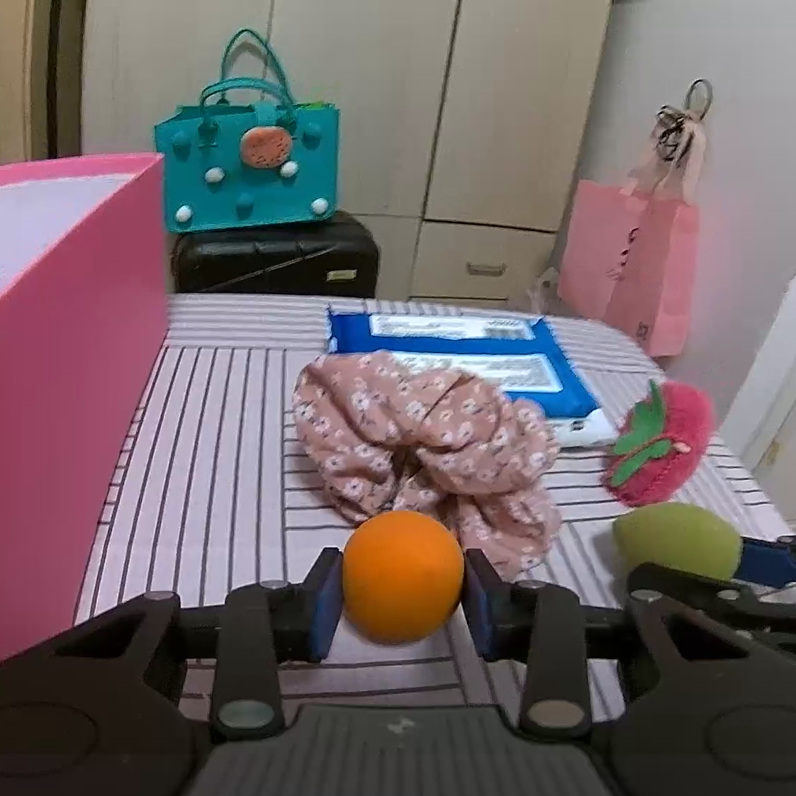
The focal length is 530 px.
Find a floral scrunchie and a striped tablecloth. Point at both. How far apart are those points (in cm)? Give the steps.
Floral scrunchie: at (427, 440), depth: about 18.4 cm
Striped tablecloth: at (207, 461), depth: about 22.9 cm
Offset in the image plane: about 9.7 cm
Depth offset = 22.9 - 18.4 = 4.5 cm
Straight-line distance = sqrt(offset in the image plane^2 + depth offset^2) = sqrt(9.7^2 + 4.5^2) = 10.7 cm
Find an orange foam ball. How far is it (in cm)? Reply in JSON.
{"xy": [402, 576], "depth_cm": 12.2}
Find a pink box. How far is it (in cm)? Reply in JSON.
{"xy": [1, 426], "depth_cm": 11.0}
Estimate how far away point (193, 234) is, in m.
0.802
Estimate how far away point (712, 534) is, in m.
0.179
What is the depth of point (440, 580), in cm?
12.4
